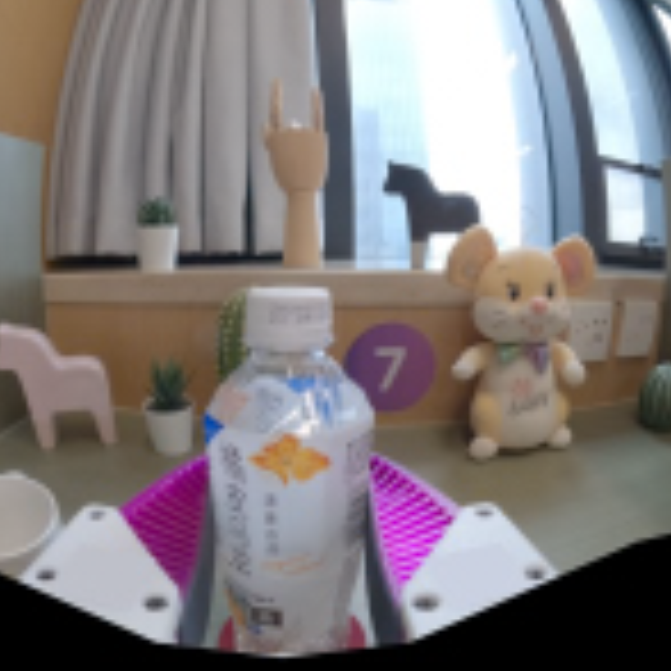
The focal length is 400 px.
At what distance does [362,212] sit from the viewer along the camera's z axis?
3.373 ft

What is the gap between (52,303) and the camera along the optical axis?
47.9 cm

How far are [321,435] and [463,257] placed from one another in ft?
1.19

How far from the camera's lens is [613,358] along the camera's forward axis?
0.51 metres

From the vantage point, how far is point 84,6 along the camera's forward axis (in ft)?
2.09

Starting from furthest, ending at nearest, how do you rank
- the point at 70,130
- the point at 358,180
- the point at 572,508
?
the point at 358,180 > the point at 70,130 > the point at 572,508

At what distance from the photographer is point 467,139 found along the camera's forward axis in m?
1.03

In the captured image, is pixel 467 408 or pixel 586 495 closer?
pixel 586 495

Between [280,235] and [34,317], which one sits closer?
[34,317]

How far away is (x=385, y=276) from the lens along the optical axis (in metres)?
0.48

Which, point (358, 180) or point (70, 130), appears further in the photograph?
point (358, 180)

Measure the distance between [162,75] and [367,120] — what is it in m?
0.56

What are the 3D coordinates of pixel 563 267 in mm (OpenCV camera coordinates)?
(274, -73, 413)

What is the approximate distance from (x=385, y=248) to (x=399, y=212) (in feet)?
0.36

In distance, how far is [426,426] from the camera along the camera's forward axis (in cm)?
51.8

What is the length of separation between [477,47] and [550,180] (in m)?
0.48

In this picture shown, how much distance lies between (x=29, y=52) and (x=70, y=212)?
1.486ft

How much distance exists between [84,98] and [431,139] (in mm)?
909

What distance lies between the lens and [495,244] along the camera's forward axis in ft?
1.37

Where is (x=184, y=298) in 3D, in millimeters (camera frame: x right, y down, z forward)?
(-190, -44, 479)

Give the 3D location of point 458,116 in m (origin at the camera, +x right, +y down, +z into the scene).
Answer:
(0.383, -0.625, 1.006)

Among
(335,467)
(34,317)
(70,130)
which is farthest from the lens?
(70,130)

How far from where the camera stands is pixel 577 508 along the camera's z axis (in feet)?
1.00
